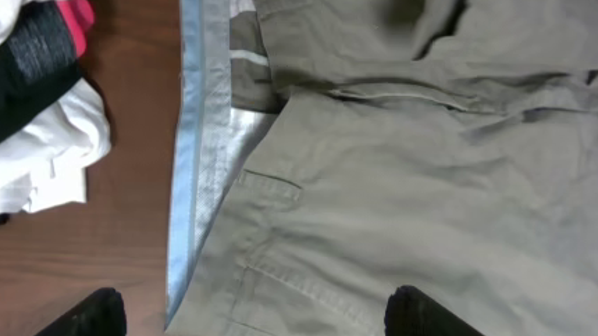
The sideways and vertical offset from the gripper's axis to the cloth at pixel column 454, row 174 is 16.7 cm to the right and 11.5 cm down.
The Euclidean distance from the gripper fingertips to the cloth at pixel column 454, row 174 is 33.5 cm.
